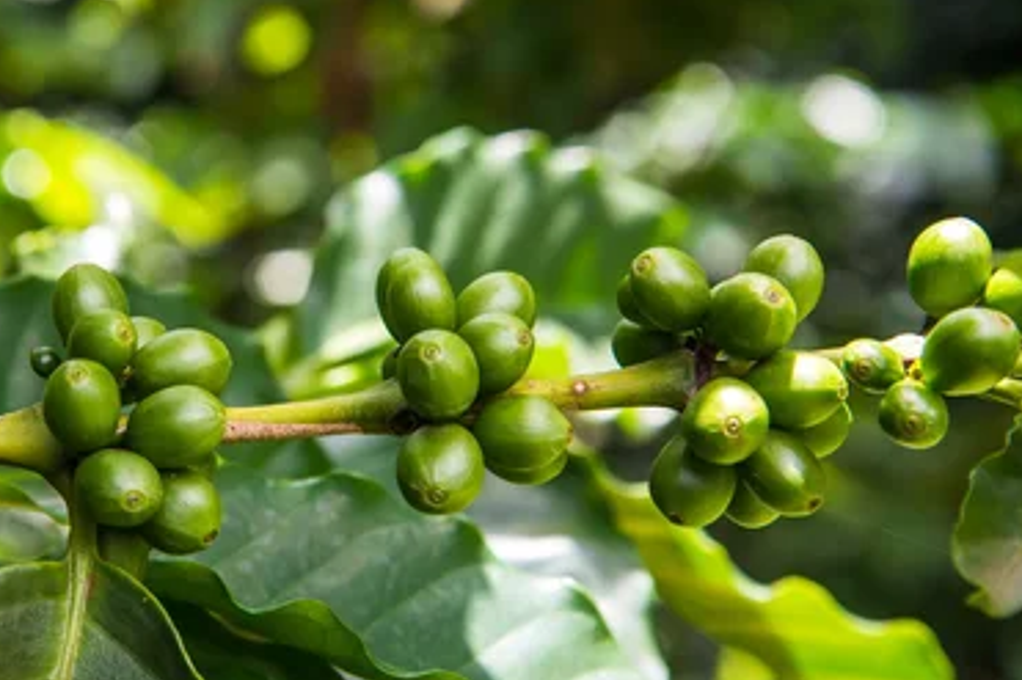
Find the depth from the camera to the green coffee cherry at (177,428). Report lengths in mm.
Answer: Approximately 306 millimeters.
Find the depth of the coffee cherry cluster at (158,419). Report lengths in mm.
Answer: Approximately 308 millimeters.
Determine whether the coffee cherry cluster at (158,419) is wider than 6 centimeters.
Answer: No.
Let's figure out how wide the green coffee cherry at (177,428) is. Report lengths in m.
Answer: Approximately 0.011 meters.
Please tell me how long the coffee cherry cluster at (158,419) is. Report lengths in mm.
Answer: Approximately 41 millimeters.
